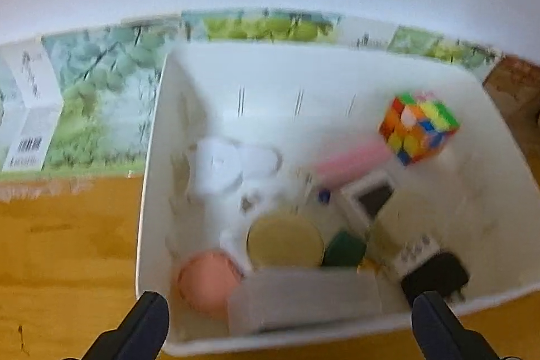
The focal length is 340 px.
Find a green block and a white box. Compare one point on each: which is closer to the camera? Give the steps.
Green block: at (344, 249), depth ≈ 24.1 cm
White box: at (202, 86), depth ≈ 30.6 cm
Depths: 24.1 < 30.6
Closer: green block
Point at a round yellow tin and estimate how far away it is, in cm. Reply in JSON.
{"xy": [284, 241], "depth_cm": 22.7}
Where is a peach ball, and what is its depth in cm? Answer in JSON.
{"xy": [207, 282], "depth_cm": 23.6}
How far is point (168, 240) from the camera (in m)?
0.238
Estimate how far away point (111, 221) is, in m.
0.266
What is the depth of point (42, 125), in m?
0.305
